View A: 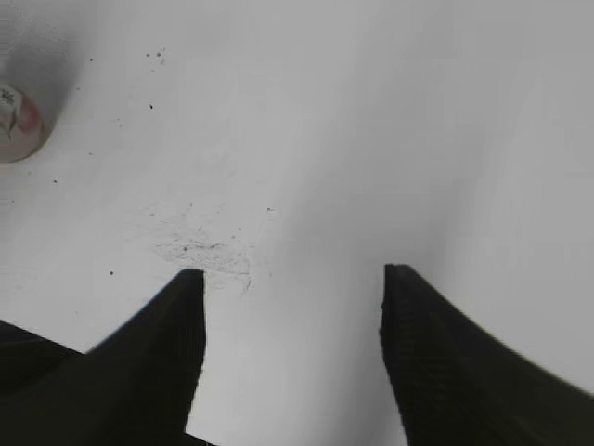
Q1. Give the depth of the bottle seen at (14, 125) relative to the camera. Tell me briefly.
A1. About 14.1 inches from the camera.

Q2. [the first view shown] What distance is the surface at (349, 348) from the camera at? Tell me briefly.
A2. About 14.8 inches.

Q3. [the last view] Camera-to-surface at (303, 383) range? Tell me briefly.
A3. 14.6 inches.

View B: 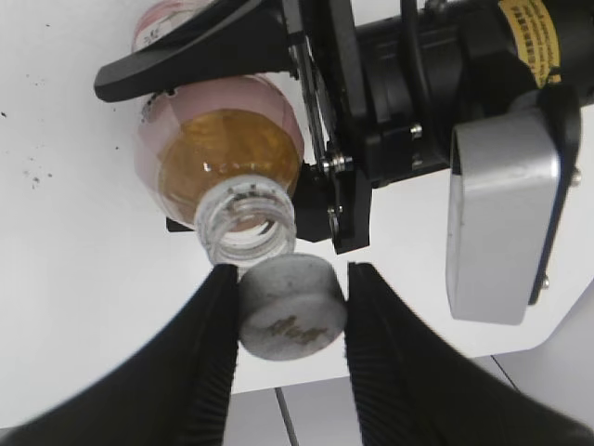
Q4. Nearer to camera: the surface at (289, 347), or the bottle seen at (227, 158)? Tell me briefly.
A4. the surface at (289, 347)

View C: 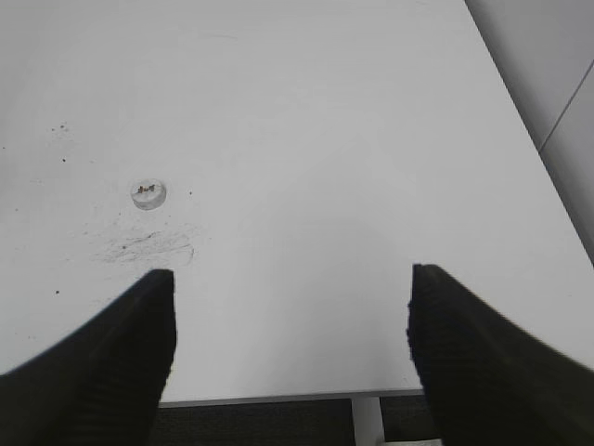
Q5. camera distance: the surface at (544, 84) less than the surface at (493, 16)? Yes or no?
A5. yes

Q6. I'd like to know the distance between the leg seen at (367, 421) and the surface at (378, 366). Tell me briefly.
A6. About 32.6 inches.

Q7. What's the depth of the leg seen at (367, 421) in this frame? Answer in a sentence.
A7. Its depth is about 42.1 inches.

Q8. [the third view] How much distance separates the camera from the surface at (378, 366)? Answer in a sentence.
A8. I'd estimate 13.4 inches.

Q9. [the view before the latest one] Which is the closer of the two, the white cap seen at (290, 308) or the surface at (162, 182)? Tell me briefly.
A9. Going with the white cap seen at (290, 308).

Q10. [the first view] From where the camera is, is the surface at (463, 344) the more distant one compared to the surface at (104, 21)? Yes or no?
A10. no

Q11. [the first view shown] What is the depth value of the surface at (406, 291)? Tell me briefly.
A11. Maybe 4.0 inches.

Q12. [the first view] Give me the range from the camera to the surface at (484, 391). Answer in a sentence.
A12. It's roughly 2.6 inches from the lens.

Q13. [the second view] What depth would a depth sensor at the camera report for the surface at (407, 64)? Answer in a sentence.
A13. The surface at (407, 64) sits about 5.7 inches away.

